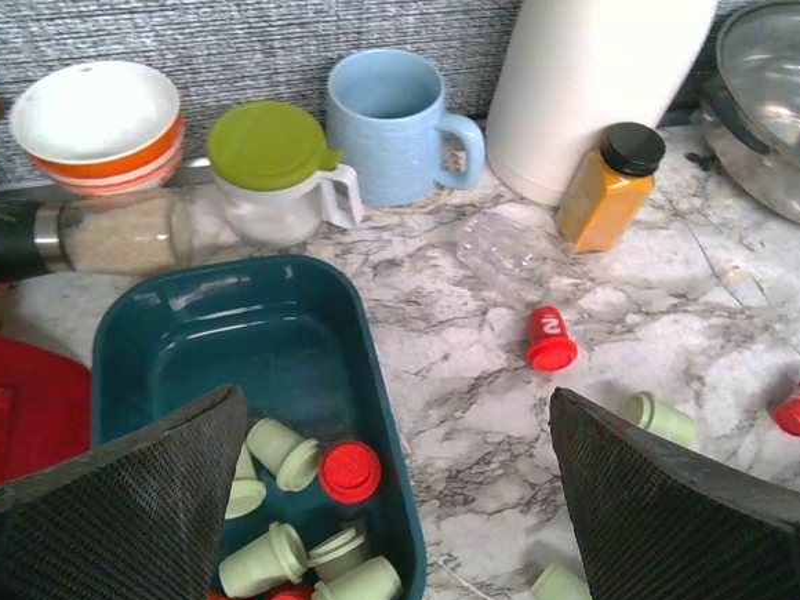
<question>Suppose the amber bottle at (608,186) were carried across to the other side of the gripper. Would the gripper then be to the left of it, as the camera sees it?</question>
<answer>No</answer>
<question>If this photo were rotated 180 degrees, which side of the green-lidded jar at (277,173) would the amber bottle at (608,186) be on: right or left?</question>
<answer>Left</answer>
<question>With pixel columns counted from the left edge, is the centre column minus the dark teal storage basket at (236,345)'s column negative or positive?</question>
<answer>Positive</answer>
<question>Seen through the back of a slide of this image, which side holds the bowl at (98,117), left or right?</question>
<answer>Right</answer>
